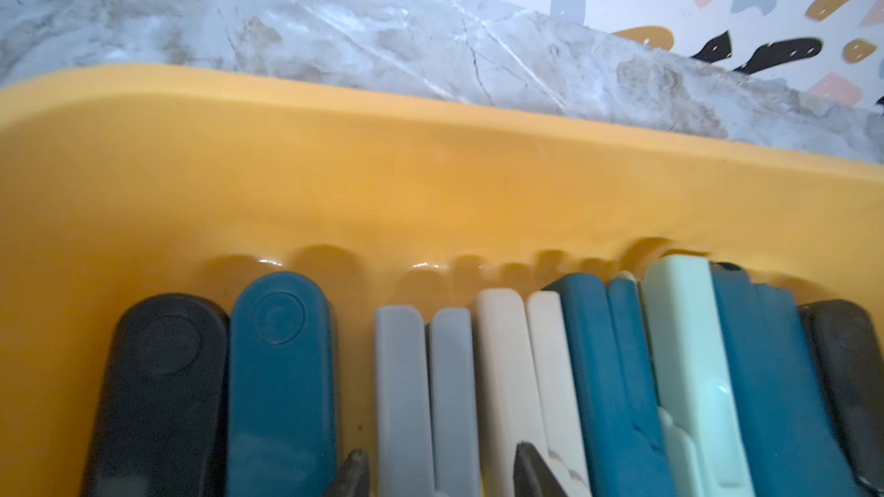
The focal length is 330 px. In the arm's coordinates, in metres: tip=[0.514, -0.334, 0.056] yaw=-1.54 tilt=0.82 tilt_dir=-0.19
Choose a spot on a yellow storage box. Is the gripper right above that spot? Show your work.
Yellow storage box: at (328, 177)
Where the gripper would land: (435, 465)
Gap right in the picture ≈ -0.036 m
Gap up in the picture ≈ 0.075 m
Picture right, in the arm's axes = (cos(yaw), sin(yaw)) = (cos(-1.54), sin(-1.54)) = (0.031, -1.000)
Picture up, in the arm's axes = (-sin(yaw), cos(yaw)) = (1.000, 0.031)
Move = gap right * picture right + gap up * picture up = -0.036 * (0.031, -1.000) + 0.075 * (1.000, 0.031) = (0.074, 0.038) m
Goal = tip + move = (0.514, -0.334) + (0.074, 0.038) = (0.588, -0.296) m
Length of the move = sqrt(0.074^2 + 0.038^2) = 0.083 m
Lined up (within 0.02 m)? 0.083 >= 0.02, so no
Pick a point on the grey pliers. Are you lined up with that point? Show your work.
Grey pliers: at (403, 394)
Where the gripper would land: (435, 465)
Gap right in the picture ≈ -0.009 m
Gap up in the picture ≈ 0.018 m
Picture right, in the arm's axes = (cos(yaw), sin(yaw)) = (cos(-1.54), sin(-1.54)) = (0.031, -1.000)
Picture up, in the arm's axes = (-sin(yaw), cos(yaw)) = (1.000, 0.031)
Move = gap right * picture right + gap up * picture up = -0.009 * (0.031, -1.000) + 0.018 * (1.000, 0.031) = (0.018, 0.010) m
Goal = tip + move = (0.514, -0.334) + (0.018, 0.010) = (0.532, -0.324) m
Length of the move = sqrt(0.018^2 + 0.010^2) = 0.021 m
Lined up (within 0.02 m)? 0.021 >= 0.02, so no
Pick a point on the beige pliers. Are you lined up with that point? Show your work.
Beige pliers: at (525, 360)
Where the gripper would land: (435, 465)
Gap right in the picture ≈ 0.032 m
Gap up in the picture ≈ 0.029 m
Picture right, in the arm's axes = (cos(yaw), sin(yaw)) = (cos(-1.54), sin(-1.54)) = (0.031, -1.000)
Picture up, in the arm's axes = (-sin(yaw), cos(yaw)) = (1.000, 0.031)
Move = gap right * picture right + gap up * picture up = 0.032 * (0.031, -1.000) + 0.029 * (1.000, 0.031) = (0.030, -0.031) m
Goal = tip + move = (0.514, -0.334) + (0.030, -0.031) = (0.544, -0.365) m
Length of the move = sqrt(0.030^2 + (-0.031)^2) = 0.043 m
Lined up (within 0.02 m)? 0.043 >= 0.02, so no
